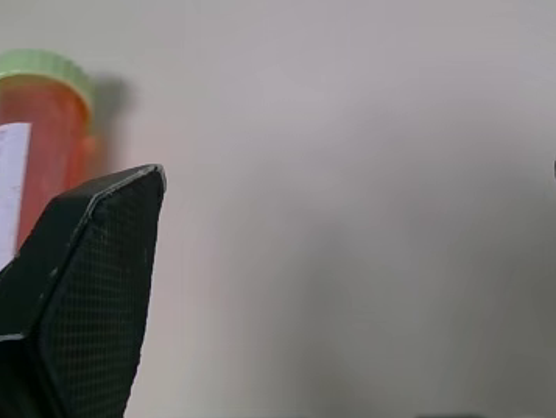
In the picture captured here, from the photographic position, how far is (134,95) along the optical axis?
0.213 meters

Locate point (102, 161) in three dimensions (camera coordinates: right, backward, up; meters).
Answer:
(-0.056, -0.198, 0.015)

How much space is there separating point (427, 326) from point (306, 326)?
0.095 feet

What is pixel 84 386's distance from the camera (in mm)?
71

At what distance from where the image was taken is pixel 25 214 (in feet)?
0.549

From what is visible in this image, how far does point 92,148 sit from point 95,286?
13.6cm

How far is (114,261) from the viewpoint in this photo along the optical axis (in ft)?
0.263

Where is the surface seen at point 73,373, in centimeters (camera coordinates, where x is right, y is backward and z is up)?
(-2.2, -6.9, -1.8)

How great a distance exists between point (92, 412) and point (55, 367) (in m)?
0.010

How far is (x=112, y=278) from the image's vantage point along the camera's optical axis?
0.260 ft

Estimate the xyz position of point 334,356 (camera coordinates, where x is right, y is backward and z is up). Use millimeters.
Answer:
(13, -146, -34)

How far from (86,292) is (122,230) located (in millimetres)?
14

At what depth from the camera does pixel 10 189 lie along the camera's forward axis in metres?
0.171

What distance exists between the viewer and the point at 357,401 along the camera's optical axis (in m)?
0.139

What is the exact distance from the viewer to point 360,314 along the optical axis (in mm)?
150

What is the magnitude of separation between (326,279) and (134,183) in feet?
0.255

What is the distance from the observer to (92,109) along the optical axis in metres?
0.203
